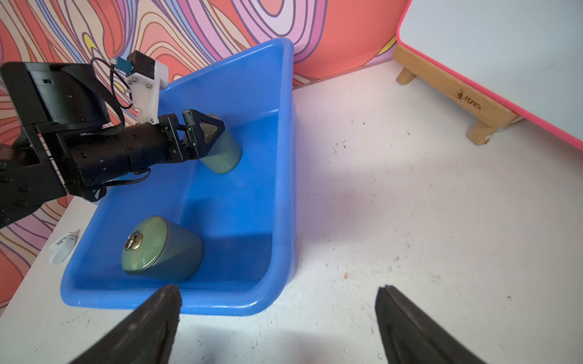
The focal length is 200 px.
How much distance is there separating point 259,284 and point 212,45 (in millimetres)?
497

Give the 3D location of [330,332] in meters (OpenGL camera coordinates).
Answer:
(0.057, -0.164, -0.238)

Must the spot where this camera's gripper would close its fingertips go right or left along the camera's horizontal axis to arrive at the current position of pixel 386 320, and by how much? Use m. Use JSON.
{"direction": "right", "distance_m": 0.046}

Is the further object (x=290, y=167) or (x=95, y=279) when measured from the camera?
(x=95, y=279)

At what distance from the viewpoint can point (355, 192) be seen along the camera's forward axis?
309mm

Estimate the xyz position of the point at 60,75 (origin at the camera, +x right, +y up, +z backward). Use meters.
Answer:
(-0.216, 0.097, -0.199)

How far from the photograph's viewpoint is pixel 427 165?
0.290m

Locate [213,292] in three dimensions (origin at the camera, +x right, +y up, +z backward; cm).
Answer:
(-6.1, -9.2, -18.3)

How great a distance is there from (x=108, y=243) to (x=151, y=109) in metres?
0.196

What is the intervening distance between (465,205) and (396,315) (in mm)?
248

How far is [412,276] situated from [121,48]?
71.7cm

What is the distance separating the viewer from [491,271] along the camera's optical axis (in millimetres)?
214

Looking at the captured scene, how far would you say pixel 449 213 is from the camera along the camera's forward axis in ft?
0.826

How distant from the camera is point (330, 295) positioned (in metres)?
0.256

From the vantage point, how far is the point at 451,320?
0.207 meters

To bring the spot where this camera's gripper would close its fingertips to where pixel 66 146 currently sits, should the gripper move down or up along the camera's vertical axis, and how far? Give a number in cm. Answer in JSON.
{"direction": "up", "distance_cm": 8.5}

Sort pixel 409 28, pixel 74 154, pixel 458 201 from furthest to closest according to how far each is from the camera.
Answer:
pixel 409 28
pixel 458 201
pixel 74 154

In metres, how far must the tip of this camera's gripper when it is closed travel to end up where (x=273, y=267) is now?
0.081

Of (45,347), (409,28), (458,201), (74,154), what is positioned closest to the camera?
(74,154)

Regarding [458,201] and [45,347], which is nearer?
[458,201]

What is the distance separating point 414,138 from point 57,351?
704 mm

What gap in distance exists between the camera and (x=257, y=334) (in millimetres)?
264

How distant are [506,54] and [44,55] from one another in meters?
0.920

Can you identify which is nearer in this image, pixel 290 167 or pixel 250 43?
pixel 290 167

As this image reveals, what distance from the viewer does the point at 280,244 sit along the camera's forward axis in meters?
0.181

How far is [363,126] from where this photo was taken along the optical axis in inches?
14.25

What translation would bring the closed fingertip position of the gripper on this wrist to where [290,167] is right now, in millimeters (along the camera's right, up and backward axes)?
(8, 65, -130)
